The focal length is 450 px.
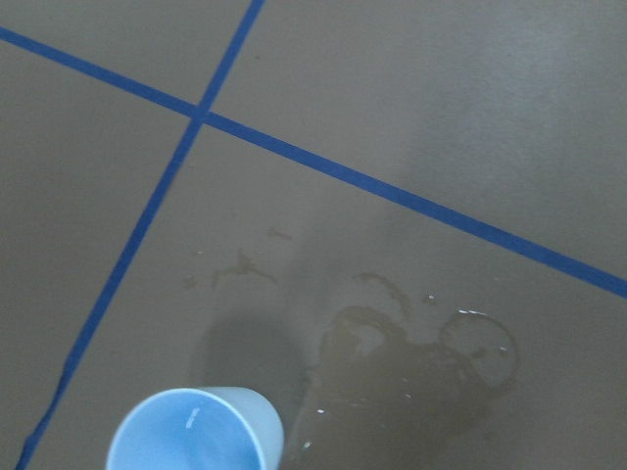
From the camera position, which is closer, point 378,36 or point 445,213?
point 445,213

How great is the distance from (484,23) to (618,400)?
25.2 cm

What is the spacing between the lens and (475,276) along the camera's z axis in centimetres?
28.0

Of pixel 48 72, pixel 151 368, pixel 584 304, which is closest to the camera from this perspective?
pixel 584 304

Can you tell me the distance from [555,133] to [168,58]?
28.0 centimetres

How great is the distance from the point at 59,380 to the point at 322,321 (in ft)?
0.613

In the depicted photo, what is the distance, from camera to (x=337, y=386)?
280 mm

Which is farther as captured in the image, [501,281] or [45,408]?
[45,408]

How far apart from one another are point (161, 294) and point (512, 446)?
0.784 feet

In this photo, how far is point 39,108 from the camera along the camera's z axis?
35.4cm

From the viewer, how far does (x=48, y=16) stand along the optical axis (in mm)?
369

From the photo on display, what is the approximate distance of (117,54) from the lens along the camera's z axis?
0.352m

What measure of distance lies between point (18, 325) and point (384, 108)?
30.1cm

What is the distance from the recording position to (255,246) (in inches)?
12.04

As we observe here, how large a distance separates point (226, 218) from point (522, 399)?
0.217 m

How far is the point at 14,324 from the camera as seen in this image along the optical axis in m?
0.323

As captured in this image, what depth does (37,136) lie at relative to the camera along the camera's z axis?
349 millimetres

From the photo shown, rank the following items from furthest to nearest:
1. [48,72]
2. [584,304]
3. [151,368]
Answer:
[48,72], [151,368], [584,304]

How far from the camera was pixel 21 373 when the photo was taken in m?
0.315

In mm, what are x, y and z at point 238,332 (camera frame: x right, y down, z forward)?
(-49, 65, 296)

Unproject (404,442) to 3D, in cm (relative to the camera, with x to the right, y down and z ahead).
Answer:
(5.4, 12.4, 26.8)

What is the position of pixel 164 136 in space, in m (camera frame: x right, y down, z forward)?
(-0.110, -0.071, 0.332)

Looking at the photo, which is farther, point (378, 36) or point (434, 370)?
point (378, 36)
